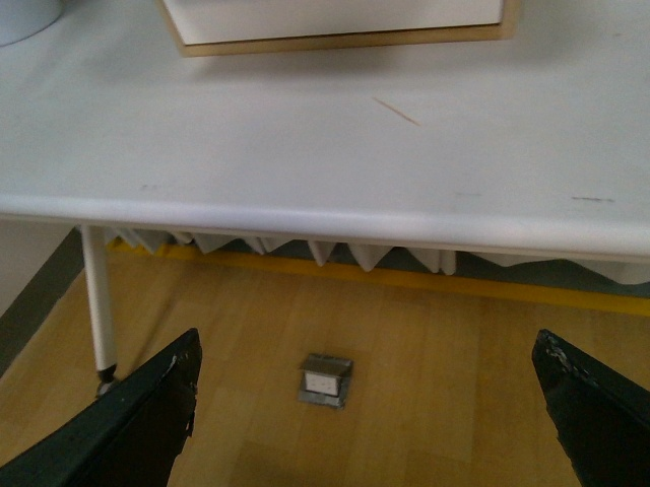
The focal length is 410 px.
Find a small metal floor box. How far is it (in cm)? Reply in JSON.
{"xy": [325, 380], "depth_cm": 90.4}
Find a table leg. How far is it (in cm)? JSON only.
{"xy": [98, 305], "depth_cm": 75.6}
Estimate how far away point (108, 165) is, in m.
0.378
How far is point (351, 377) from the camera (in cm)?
91.6
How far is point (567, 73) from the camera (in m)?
0.314
